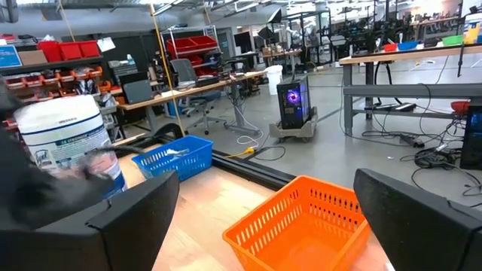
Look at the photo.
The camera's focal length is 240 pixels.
Relative to the orange tray seen at (303,232), the blue tray seen at (191,165) is on the left in the image.
For the blue tray seen at (191,165) to get to the computer tower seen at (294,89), it must be dragged across the image to the right.
Looking at the image, the computer tower is positioned relative to the orange tray seen at (303,232) in this vertical direction: up.
Vertical direction in the photo, the blue tray seen at (191,165) to the computer tower: up.
the blue tray seen at (191,165) is the destination; in depth from the camera, the orange tray seen at (303,232) goes farther
